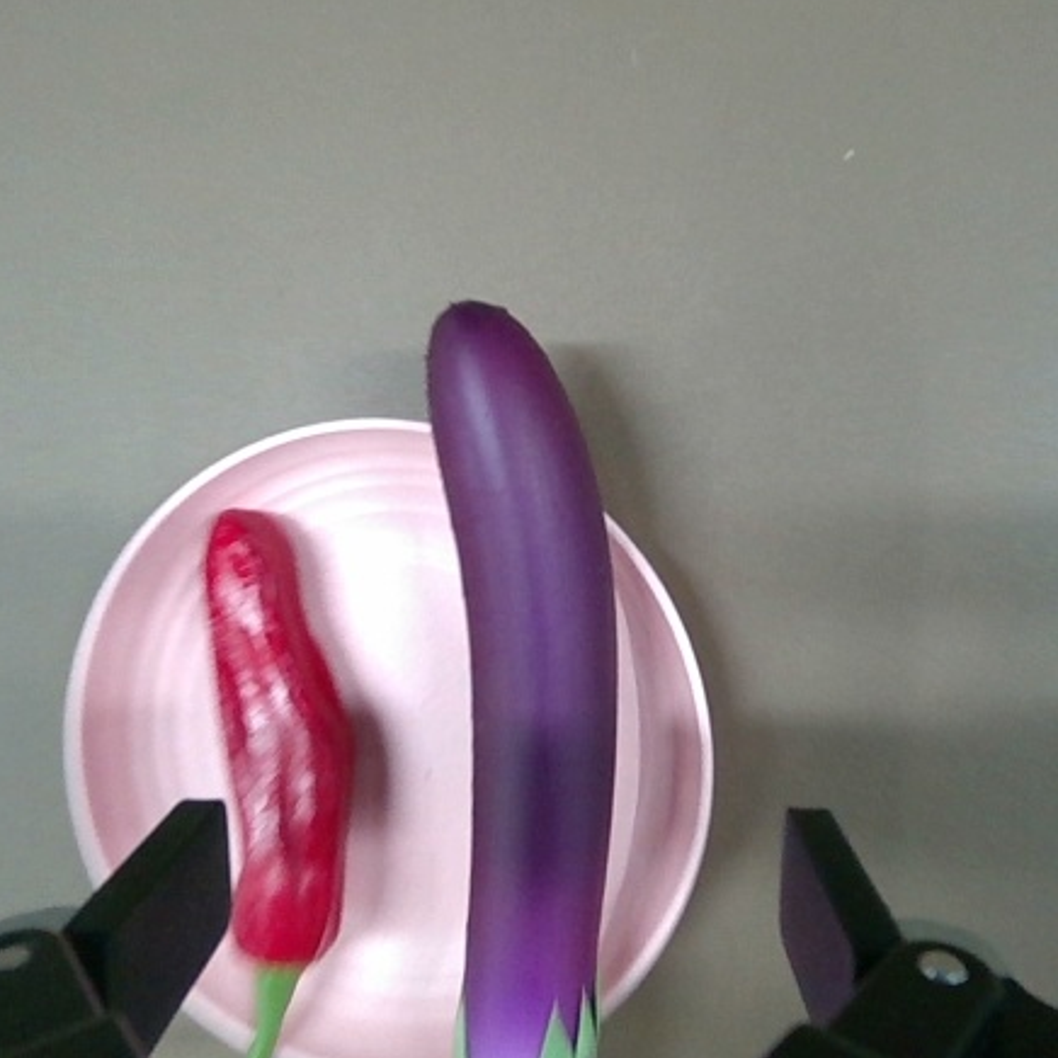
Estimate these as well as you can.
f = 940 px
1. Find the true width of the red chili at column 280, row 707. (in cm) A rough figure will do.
3 centimeters
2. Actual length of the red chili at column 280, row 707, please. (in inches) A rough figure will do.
5 inches
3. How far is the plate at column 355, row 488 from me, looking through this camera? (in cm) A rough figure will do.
29 centimeters
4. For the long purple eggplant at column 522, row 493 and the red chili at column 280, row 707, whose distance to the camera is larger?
the red chili
